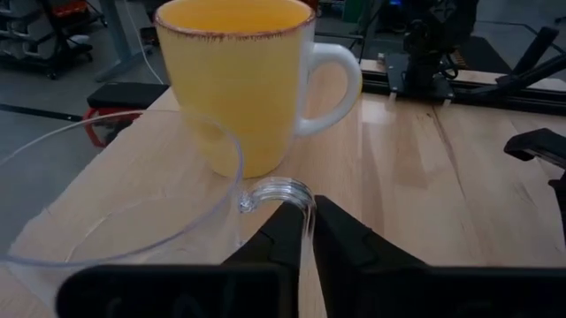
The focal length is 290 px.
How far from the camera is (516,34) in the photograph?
11.078 feet

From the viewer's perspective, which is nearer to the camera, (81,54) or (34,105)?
(34,105)

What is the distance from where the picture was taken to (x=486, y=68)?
2540 mm

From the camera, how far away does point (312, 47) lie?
0.524ft

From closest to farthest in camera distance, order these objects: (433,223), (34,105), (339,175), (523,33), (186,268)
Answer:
(186,268)
(433,223)
(339,175)
(34,105)
(523,33)

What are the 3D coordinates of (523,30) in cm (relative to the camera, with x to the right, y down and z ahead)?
(289.8, -160.9, 345.3)

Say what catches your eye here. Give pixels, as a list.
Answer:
- small clear glass cup (115, 203)

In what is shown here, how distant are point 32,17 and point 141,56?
90.2 centimetres

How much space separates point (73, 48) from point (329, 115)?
3.594 meters

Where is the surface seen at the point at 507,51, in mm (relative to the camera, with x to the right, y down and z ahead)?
(2354, -1175, 3002)

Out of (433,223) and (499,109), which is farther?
(499,109)

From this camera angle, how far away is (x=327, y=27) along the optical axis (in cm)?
340.6

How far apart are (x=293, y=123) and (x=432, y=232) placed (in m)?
0.275

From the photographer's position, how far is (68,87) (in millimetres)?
2506

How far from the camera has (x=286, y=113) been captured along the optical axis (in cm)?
17.0

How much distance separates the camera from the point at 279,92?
0.505 ft

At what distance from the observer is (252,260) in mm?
61

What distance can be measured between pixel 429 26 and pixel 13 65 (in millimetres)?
3751
